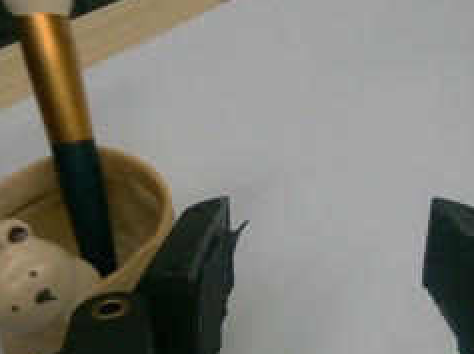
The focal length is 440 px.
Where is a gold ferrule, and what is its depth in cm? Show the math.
Pixel: (53, 59)
Opposite edges: (41, 14), (69, 140)
Size in the image = sqrt((69 - 41)^2 + (140 - 14)^2) = 129 px
Physical size ≈ 4.5 cm
Depth = focal length * physical size / size in the image = 440 * 4.5 / 129 = 15.3 cm
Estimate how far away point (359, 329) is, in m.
0.232
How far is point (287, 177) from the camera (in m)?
0.290
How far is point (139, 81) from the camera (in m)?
0.331
